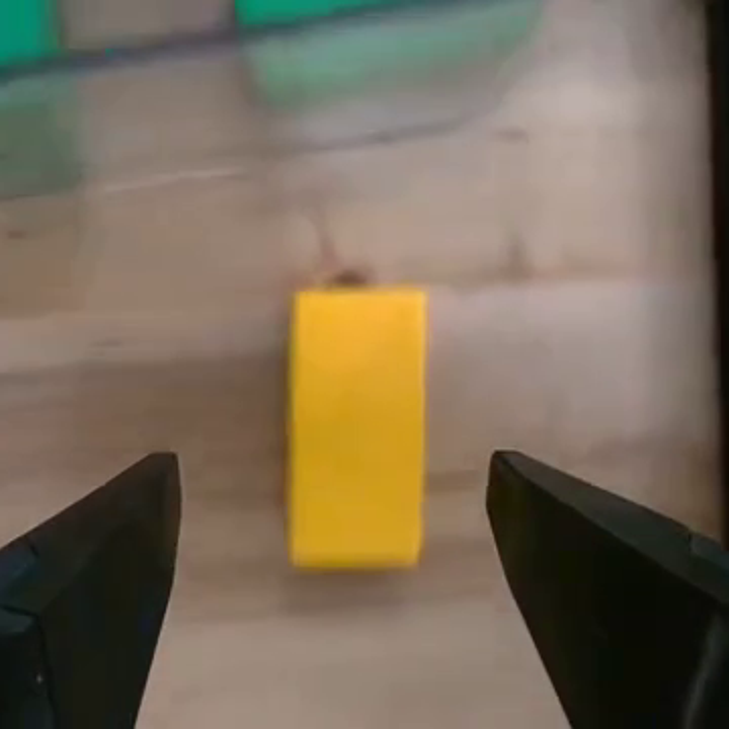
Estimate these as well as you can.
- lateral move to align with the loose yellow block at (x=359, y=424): Right by 0.6 centimeters
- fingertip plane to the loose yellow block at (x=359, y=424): 3.4 centimeters
